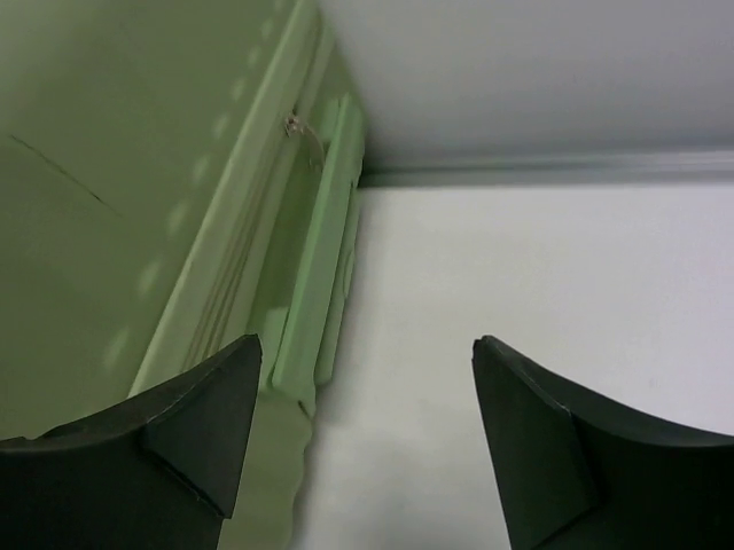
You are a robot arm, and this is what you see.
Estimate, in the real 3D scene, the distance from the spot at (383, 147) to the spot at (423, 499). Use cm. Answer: 32.2 centimetres.
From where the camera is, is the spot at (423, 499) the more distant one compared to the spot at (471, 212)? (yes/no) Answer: No.
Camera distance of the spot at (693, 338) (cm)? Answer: 24.2 centimetres.
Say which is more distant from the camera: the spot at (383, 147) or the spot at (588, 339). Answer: The spot at (383, 147).
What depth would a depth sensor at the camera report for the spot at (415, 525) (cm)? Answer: 23.9 centimetres.
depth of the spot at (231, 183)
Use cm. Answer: 21.4 centimetres.
